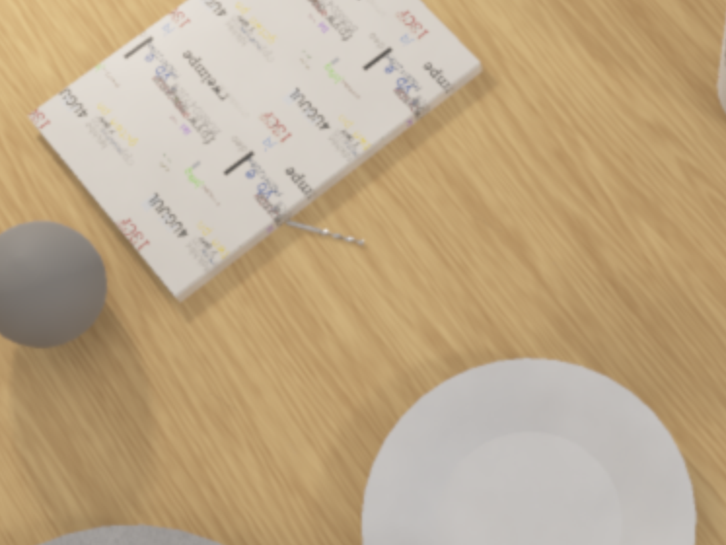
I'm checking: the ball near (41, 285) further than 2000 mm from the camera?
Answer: Nope
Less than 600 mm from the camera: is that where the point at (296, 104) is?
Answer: Nope
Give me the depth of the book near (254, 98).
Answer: 959 mm
